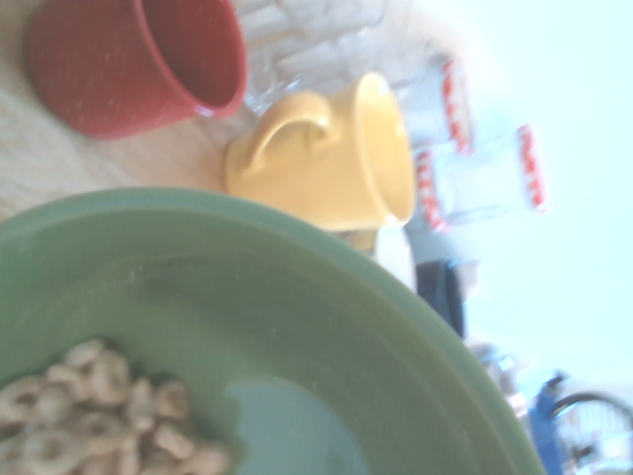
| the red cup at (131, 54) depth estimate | 11.6 inches. |
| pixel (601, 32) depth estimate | 19.1 inches. |
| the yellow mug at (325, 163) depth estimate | 15.2 inches. |
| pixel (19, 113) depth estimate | 12.1 inches. |
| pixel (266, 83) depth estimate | 20.0 inches. |
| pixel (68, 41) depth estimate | 12.1 inches. |
